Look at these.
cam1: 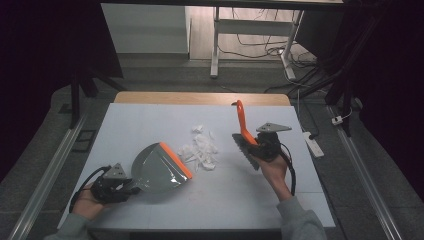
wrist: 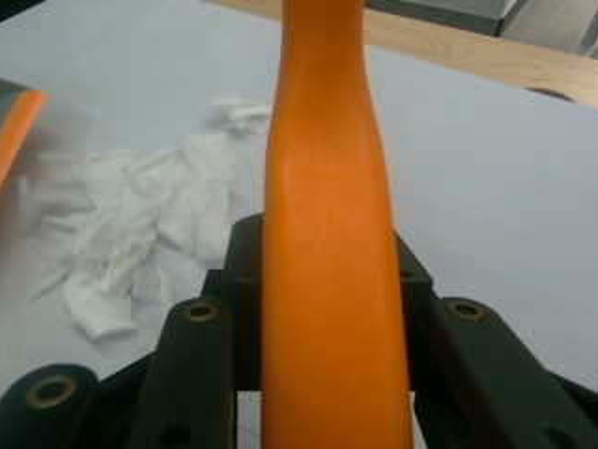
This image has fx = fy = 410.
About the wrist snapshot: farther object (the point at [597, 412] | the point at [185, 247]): The point at [185, 247].
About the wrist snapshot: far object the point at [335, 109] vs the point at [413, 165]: The point at [413, 165].
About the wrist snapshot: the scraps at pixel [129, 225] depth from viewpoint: 0.22 m.
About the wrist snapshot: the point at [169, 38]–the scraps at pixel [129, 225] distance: 0.26 m.
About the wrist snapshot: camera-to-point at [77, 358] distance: 0.20 m.
